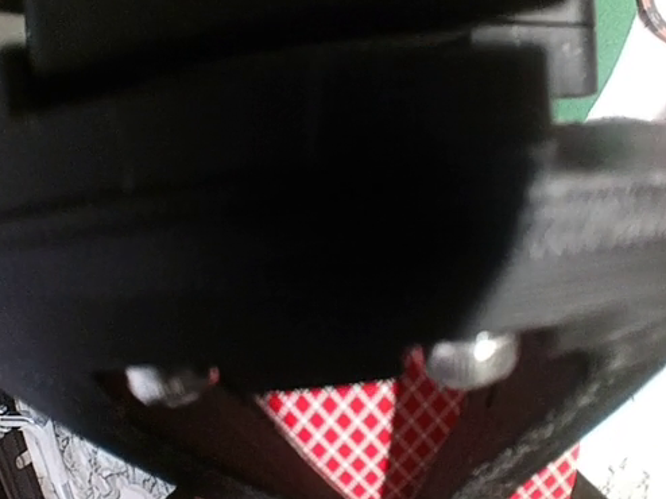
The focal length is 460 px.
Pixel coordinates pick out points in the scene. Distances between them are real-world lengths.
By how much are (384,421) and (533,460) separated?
22 mm

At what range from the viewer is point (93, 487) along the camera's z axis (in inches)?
10.16

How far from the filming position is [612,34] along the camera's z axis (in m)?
0.14

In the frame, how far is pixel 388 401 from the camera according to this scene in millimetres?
58

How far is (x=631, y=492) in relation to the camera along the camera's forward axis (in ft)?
0.59

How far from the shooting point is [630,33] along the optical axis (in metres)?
0.14

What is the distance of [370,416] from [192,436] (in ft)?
0.09

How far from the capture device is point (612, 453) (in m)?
0.18

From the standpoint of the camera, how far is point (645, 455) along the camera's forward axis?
17.4 cm

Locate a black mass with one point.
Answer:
(278, 140)

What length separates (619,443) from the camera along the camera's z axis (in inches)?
6.92

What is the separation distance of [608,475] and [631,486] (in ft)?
0.06

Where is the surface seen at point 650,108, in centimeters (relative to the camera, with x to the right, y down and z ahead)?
(12.9, -5.8, 14.8)

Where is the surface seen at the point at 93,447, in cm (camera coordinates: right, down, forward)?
(-15.6, 12.7, 24.9)
